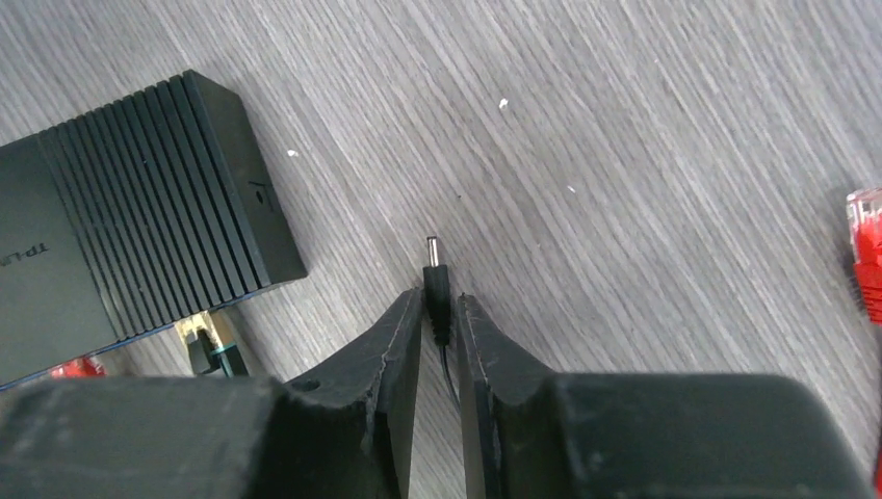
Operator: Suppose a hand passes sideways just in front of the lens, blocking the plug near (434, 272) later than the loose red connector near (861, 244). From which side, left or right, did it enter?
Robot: right
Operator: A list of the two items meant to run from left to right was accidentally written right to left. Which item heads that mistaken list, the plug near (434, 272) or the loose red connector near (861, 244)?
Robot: the loose red connector
